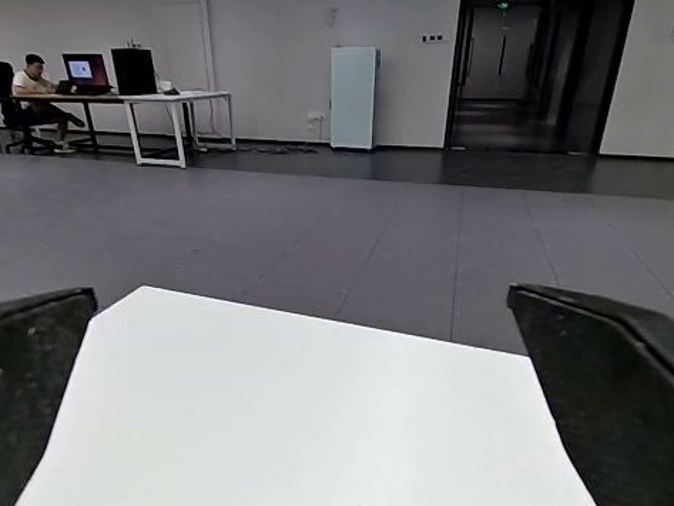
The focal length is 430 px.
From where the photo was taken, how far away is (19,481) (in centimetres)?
7.0

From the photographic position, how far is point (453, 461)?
13.14 inches

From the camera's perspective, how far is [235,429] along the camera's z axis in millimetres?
362

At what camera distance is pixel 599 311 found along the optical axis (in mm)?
70

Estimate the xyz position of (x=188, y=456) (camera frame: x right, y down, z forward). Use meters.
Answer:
(-0.119, 0.164, 0.333)

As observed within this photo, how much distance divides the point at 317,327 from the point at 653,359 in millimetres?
472

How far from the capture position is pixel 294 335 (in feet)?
1.65

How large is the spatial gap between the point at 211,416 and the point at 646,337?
37.8 centimetres

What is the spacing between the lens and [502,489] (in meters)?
0.31

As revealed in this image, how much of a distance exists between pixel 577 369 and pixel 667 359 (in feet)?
0.06

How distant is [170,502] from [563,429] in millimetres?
304

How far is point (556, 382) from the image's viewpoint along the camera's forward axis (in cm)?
8.1

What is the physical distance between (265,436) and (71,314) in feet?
1.00

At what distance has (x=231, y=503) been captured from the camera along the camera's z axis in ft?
0.96

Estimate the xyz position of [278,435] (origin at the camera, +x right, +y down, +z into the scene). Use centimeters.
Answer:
(-5.0, 15.7, 35.8)

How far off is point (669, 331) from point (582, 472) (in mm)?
30

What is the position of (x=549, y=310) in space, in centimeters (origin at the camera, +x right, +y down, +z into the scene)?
(4.1, 1.1, 8.3)

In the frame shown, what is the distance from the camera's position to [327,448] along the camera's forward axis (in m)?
0.34
